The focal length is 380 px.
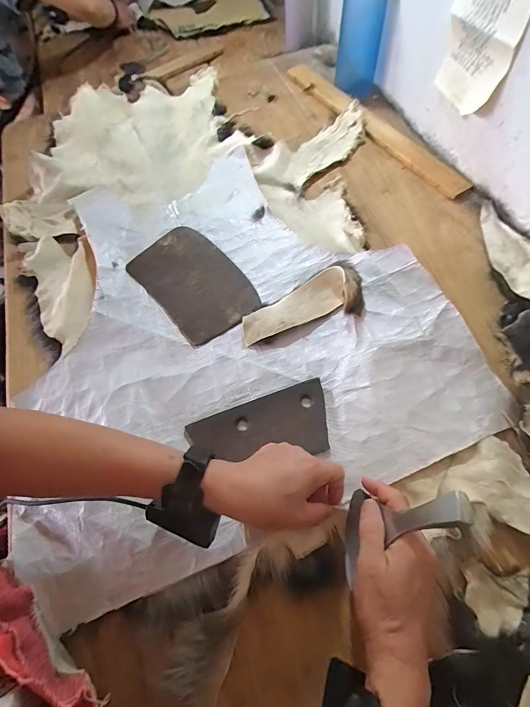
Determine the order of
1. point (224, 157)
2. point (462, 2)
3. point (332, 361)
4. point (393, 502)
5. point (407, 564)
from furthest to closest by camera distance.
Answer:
point (224, 157)
point (462, 2)
point (332, 361)
point (393, 502)
point (407, 564)

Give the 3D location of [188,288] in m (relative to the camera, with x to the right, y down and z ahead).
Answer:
(-0.116, -0.098, 0.572)

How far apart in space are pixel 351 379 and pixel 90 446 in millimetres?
305

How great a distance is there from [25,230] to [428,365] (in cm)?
65.2

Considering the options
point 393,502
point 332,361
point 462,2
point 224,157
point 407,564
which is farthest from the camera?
point 224,157

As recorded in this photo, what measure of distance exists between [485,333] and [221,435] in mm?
385

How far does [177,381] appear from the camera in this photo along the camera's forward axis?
49.8 cm

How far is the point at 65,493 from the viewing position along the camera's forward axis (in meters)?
0.331

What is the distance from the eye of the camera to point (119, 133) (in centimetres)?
74.8

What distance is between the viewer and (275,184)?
0.673 metres

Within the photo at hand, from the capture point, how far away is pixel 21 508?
0.424m

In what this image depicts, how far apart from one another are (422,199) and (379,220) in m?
0.096

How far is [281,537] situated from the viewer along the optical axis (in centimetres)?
38.9

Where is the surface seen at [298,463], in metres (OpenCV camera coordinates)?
(0.033, 0.107, 0.367)

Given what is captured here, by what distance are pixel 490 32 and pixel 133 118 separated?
0.631m

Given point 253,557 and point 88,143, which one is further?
point 88,143

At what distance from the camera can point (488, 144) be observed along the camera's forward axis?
1.932ft

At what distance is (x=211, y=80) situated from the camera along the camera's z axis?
80.8 cm

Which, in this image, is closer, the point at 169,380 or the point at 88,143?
the point at 169,380

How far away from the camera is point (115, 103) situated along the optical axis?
0.774 metres

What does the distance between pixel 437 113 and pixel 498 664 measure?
78.3 cm

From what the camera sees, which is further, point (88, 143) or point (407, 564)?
point (88, 143)

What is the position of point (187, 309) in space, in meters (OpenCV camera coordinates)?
(-0.114, -0.065, 0.556)
